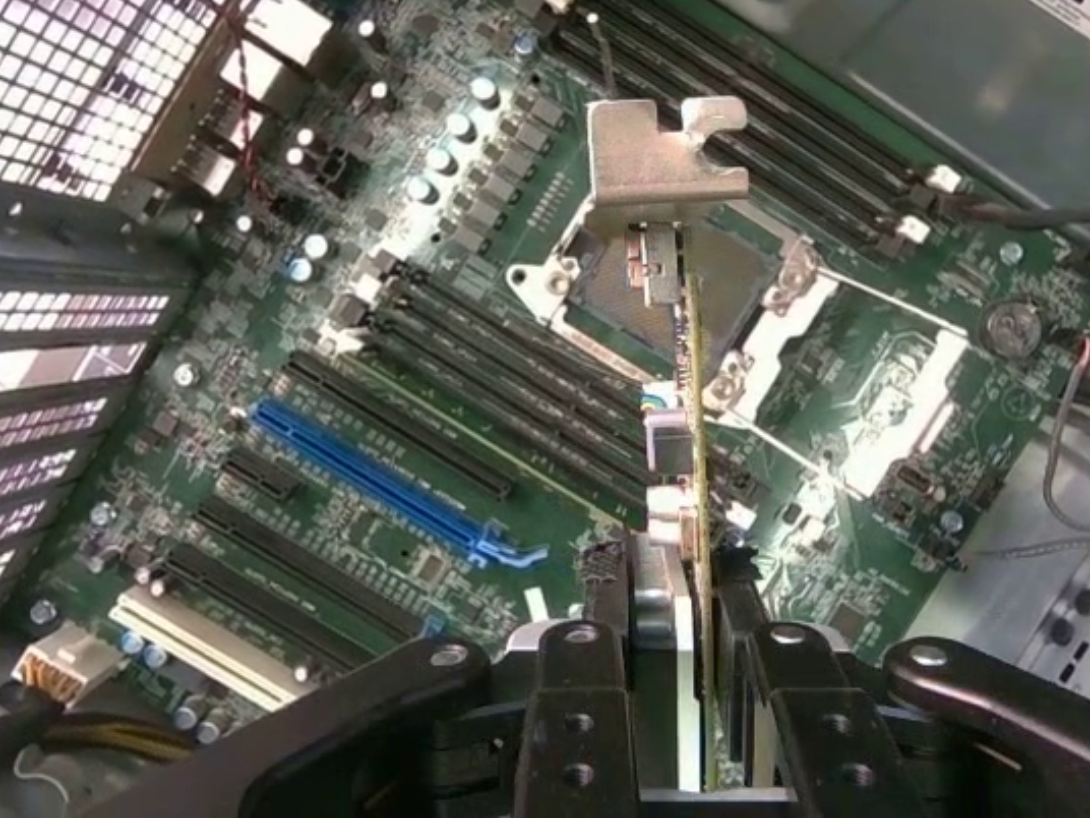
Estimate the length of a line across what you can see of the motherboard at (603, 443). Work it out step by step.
True size: about 29.5 cm
Edge pixels: (196, 212), (912, 619)
Apparent size = sqrt((912 - 196)^2 + (619 - 212)^2) = 824 px
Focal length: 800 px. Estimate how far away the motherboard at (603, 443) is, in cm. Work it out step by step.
Depth = focal length * true size / apparent size = 800 * 29.5 / 824 = 28.6 cm
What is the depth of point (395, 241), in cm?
28.3
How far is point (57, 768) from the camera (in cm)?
24.6
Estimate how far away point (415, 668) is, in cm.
9.6
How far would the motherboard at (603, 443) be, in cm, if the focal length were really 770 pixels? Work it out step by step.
Depth = focal length * true size / apparent size = 770 * 29.5 / 824 = 27.6 cm
